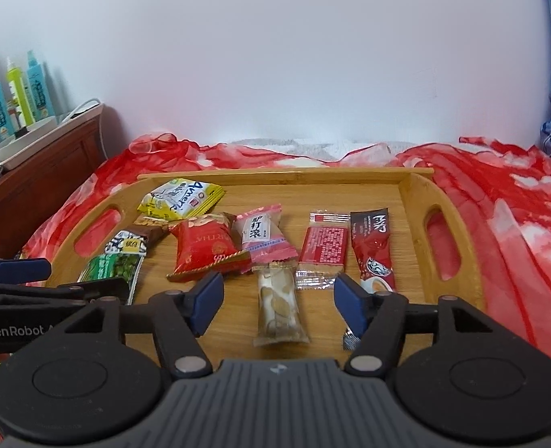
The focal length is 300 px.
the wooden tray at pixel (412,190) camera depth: 28.6 centimeters.
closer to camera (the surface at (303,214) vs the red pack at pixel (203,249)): The red pack at pixel (203,249).
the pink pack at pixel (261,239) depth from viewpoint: 24.0 centimeters.
